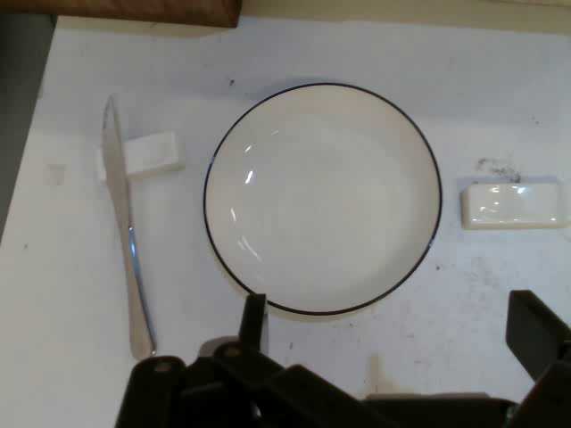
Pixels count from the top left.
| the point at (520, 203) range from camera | 41 centimeters |
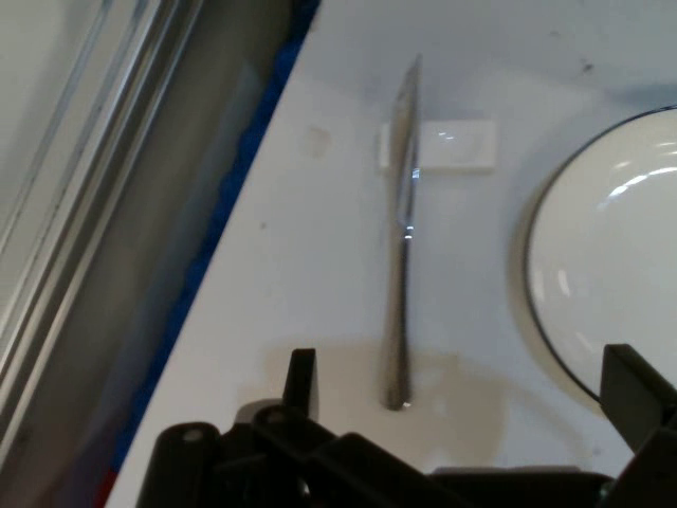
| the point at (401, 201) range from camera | 42 centimeters |
